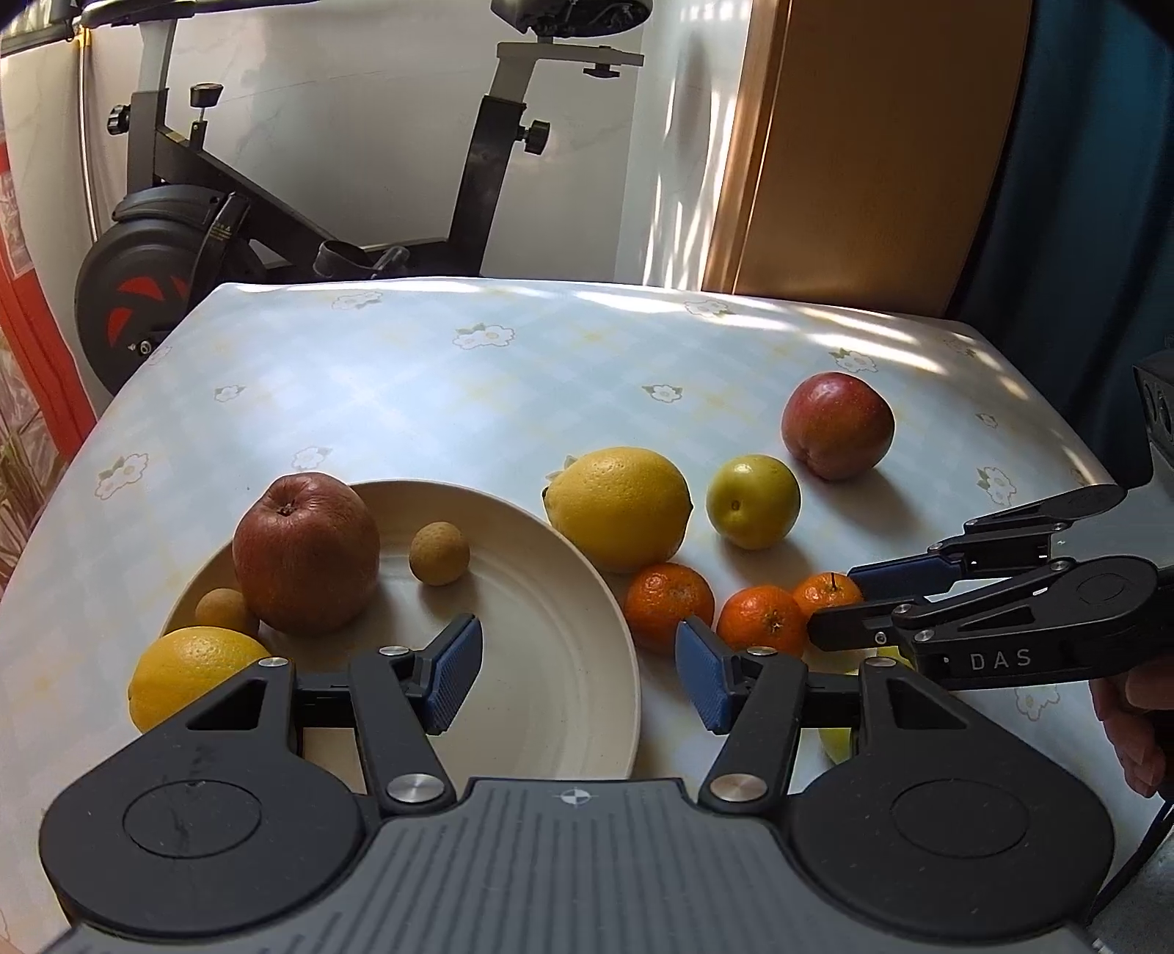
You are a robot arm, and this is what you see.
Prompt: Which way across the photo must the dimpled skin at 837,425 be dragged so that it reaches the lemon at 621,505? Answer right or left.
Response: Left

Prompt: If the robot picked up the dimpled skin, would it need to carry it left or right to reach the plate at 552,707?
Response: Left

Prompt: Is the lemon too wide for gripper fingers that max out at 40 millimetres?
Response: Yep

